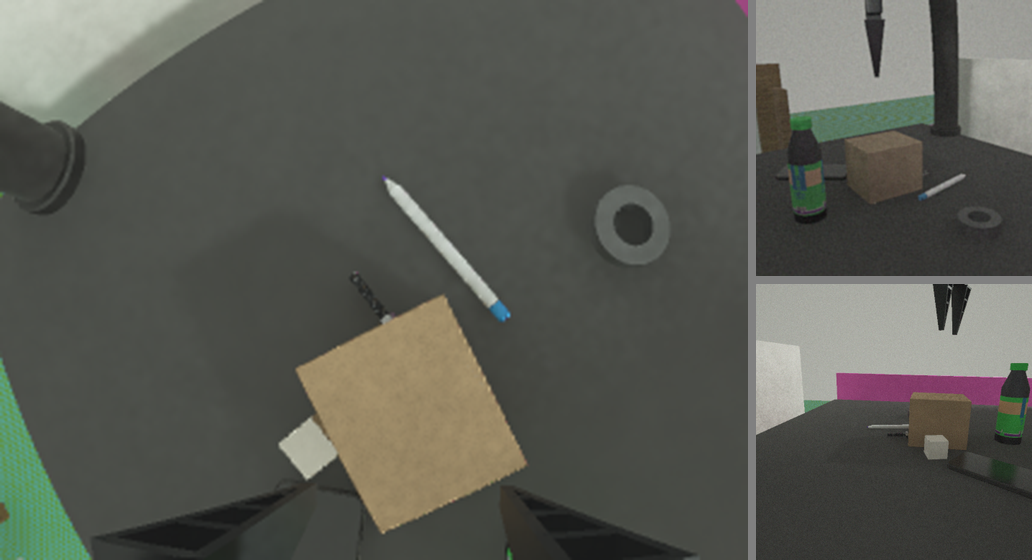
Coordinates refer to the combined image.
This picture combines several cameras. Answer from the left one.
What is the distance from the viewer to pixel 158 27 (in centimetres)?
53.1

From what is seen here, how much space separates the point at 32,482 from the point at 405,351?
150.3 cm

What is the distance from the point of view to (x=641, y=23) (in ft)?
1.196

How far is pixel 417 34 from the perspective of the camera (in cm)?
38.8

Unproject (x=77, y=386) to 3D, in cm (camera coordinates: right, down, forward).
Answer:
(-26.9, 8.6, 39.7)

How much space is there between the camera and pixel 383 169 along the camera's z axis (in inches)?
14.88

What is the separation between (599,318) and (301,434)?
22.9 cm

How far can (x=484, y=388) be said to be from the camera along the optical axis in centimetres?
26.3

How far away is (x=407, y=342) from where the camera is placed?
0.891 feet

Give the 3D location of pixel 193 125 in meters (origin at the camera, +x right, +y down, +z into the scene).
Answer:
(-0.156, -0.132, 0.406)

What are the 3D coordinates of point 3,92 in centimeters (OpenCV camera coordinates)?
(-44.1, -22.7, 46.3)

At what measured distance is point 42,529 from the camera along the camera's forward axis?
3.880 feet

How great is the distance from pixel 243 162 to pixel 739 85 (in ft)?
1.424

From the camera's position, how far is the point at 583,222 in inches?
13.91

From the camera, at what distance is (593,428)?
33.6cm
